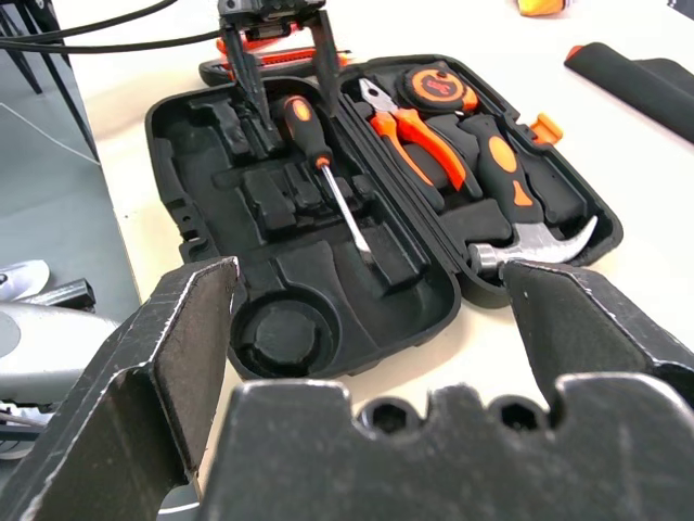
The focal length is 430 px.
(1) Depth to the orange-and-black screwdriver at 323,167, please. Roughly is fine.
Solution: 30 centimeters
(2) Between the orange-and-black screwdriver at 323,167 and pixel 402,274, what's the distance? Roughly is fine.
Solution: 9 centimeters
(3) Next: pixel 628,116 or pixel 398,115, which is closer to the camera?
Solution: pixel 398,115
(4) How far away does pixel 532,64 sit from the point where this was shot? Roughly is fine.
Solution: 47 centimeters
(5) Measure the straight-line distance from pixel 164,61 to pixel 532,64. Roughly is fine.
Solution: 38 centimeters
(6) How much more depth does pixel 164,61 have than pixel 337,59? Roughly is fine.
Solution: 8 centimeters
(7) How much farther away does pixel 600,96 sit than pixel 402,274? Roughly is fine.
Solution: 18 centimeters
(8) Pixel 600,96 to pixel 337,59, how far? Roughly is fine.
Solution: 30 centimeters
